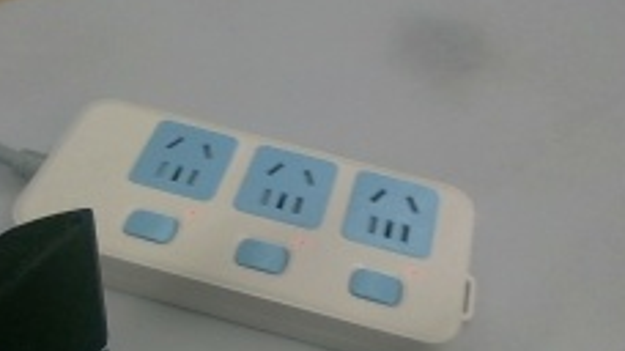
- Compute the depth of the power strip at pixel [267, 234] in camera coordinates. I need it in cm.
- roughly 21.9cm
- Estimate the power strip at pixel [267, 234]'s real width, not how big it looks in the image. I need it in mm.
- roughly 73mm
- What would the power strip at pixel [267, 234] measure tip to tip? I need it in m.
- roughly 0.167m
